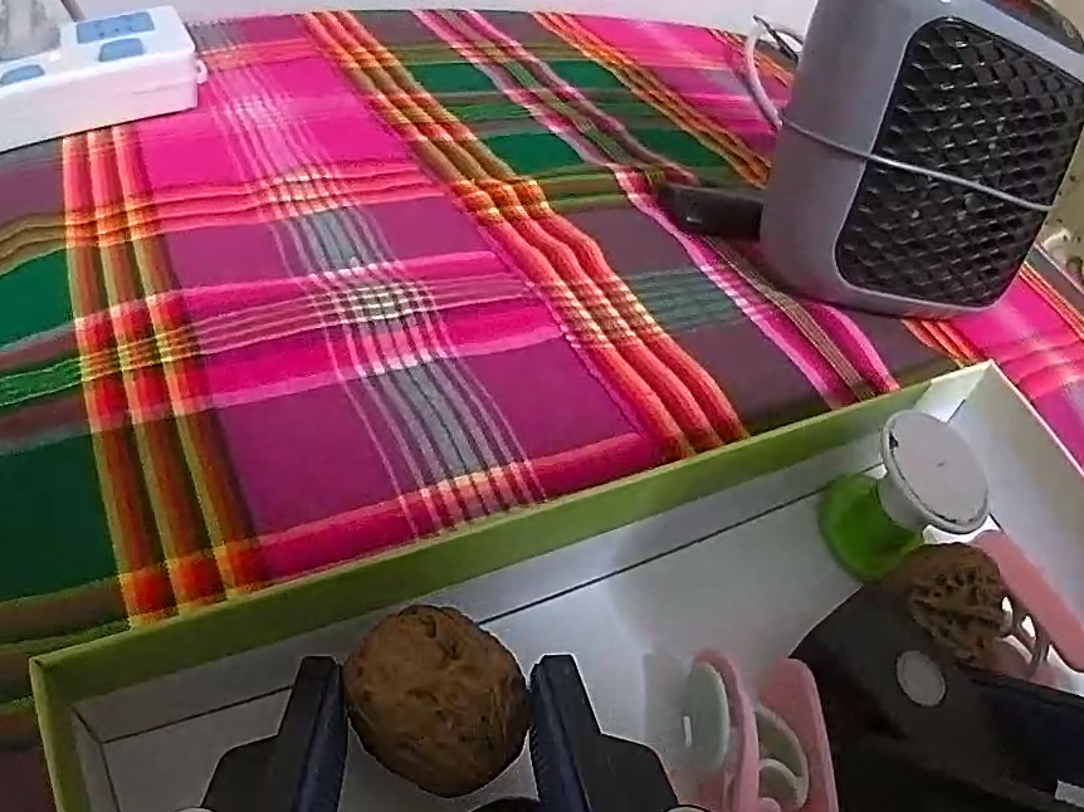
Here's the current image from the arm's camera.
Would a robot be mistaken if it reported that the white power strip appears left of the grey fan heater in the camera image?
No.
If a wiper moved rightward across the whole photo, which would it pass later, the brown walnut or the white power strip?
The brown walnut.
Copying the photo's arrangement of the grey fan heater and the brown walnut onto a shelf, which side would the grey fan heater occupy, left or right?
Right.
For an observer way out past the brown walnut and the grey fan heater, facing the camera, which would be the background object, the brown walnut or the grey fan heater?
The brown walnut.
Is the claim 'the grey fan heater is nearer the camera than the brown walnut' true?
No.
